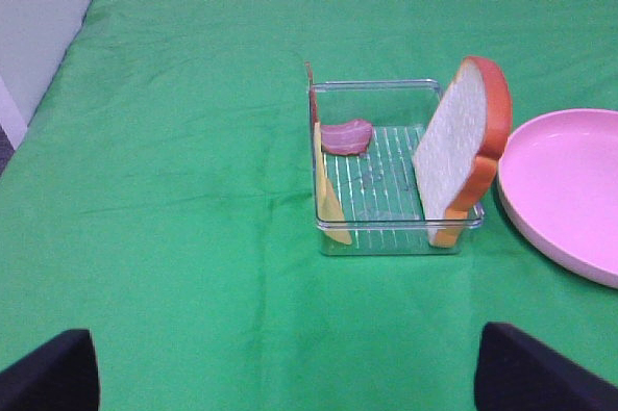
1. Tool tip moves 190 millimeters along its heading. Still short of the bread slice located at (x=462, y=145) afterwards? Reply YES or NO.
YES
2. To get my fingers lined up with the bread slice located at (x=462, y=145), which way and how far do I move sideways?
right by 140 millimeters
